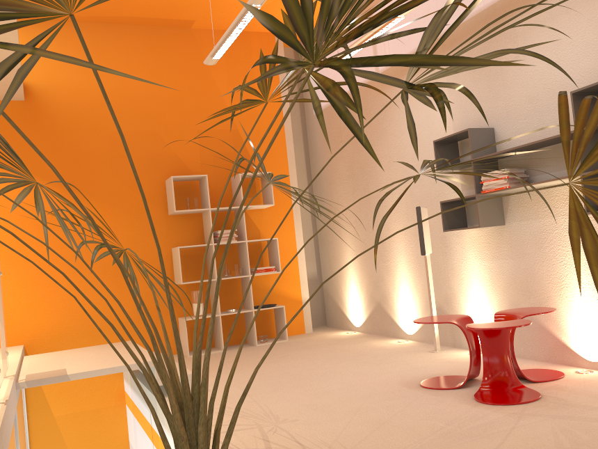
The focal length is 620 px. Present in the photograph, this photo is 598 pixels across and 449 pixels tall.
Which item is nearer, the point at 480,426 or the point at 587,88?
the point at 480,426

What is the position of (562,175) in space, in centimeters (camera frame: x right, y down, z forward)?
(186, -34, 432)

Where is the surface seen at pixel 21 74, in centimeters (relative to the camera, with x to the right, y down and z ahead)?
(-56, -30, 126)

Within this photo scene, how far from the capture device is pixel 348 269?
750cm

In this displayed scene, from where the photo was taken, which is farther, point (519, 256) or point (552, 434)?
point (519, 256)

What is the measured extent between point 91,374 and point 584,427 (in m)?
3.34

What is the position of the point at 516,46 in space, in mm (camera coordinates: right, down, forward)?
(1645, -1342, 4635)

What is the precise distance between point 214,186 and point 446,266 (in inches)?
122

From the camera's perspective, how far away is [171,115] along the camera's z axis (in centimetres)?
732

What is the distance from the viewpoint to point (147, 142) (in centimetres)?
719

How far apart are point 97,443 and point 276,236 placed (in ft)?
10.1

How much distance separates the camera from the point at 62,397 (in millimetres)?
6625

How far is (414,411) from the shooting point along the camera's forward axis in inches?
143

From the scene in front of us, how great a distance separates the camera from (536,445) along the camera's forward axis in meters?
2.84

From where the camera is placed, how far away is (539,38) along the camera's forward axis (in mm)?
4414

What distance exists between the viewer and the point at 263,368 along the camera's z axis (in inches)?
221

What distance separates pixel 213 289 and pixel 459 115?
11.3 ft

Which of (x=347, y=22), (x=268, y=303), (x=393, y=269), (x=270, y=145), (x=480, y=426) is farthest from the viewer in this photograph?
(x=268, y=303)

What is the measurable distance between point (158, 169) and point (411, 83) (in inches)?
230

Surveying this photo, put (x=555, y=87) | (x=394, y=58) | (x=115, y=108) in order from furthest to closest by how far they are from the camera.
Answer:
(x=115, y=108)
(x=555, y=87)
(x=394, y=58)

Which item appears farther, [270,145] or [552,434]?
[552,434]

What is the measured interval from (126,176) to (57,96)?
113 centimetres

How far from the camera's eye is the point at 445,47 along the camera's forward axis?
5.43m
